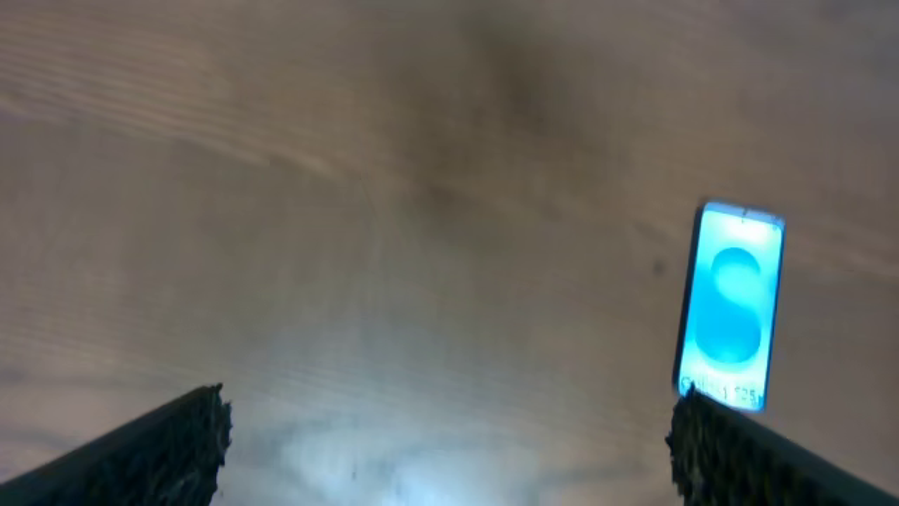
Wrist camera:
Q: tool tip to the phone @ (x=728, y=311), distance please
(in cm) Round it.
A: 36 cm.
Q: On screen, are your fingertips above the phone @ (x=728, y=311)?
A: No.
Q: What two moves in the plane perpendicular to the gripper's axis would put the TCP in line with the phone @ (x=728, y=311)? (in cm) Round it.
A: Right 23 cm, down 13 cm.
